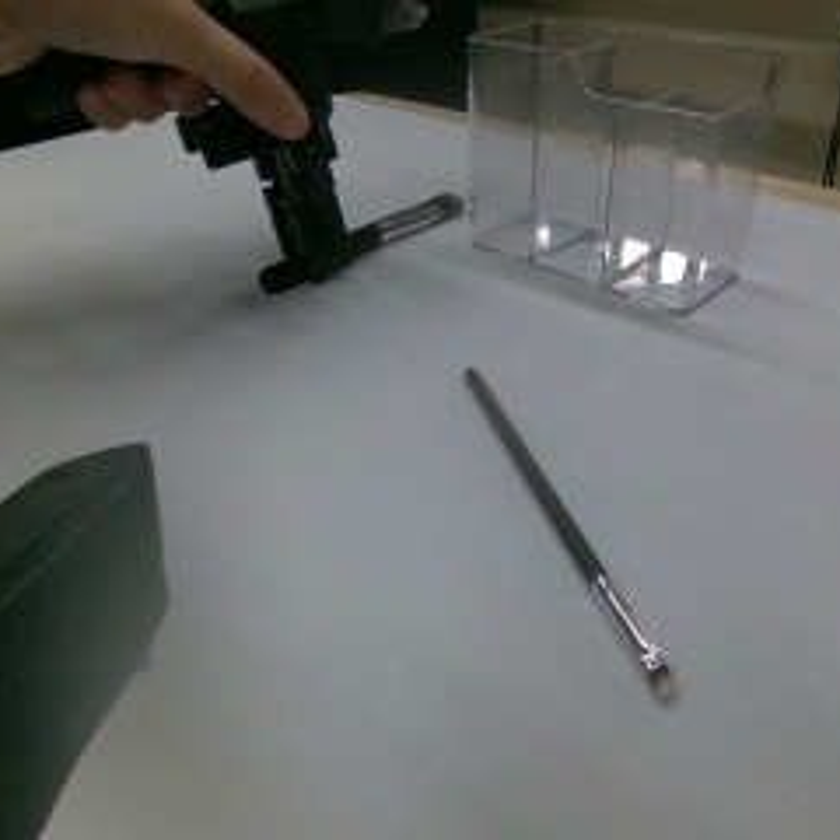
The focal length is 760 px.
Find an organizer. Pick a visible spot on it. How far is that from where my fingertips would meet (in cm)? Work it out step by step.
Where the fingertips would meet: pixel (516, 462), depth ≈ 11.2 cm
Organizer: pixel (621, 113), depth ≈ 30.5 cm
Forward = object depth - fingertip depth = 30.5 - 11.2 = 19.3 cm
Right of the fingertips ≈ 5.7 cm
Down from the fingertips ≈ -12.9 cm
Distance = √(forward² + right² + down²) = √(19.3² + 5.7² + (-12.9)²) = 23.9 cm
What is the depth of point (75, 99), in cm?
29.2
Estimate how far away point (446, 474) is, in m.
0.248
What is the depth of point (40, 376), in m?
0.301
